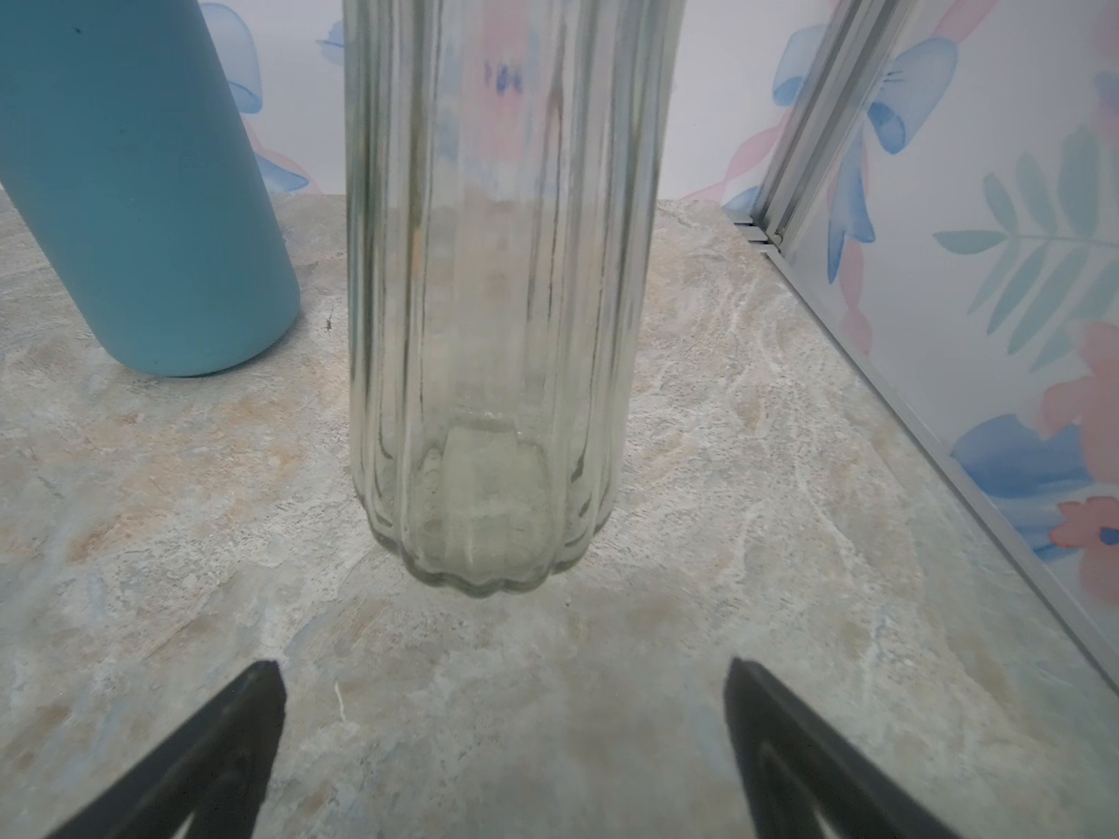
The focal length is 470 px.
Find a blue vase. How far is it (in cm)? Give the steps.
Position in the image: (109, 182)
Endpoints: (19, 211), (228, 88)
Size in the image = sqrt((228 - 19)^2 + (211 - 88)^2) = 243 px
Real size: about 9.4 cm
Distance from the camera = focal length * real size / size in the image = 470 * 9.4 / 243 = 18.2 cm
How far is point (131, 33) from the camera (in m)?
0.16
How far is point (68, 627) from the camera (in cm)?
16.6
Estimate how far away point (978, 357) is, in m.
0.29
